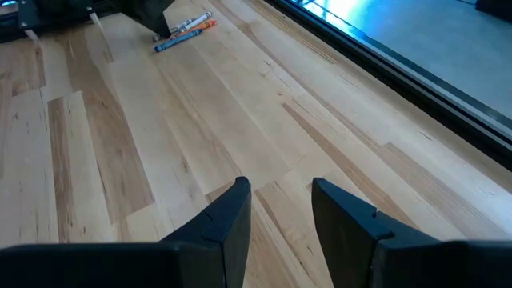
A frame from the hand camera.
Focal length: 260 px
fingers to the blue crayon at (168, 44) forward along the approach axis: 35.9 cm.
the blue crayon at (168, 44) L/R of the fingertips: Left.
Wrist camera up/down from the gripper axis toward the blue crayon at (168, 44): Up.
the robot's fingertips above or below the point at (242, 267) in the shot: Above.
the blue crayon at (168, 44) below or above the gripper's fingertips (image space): Above.
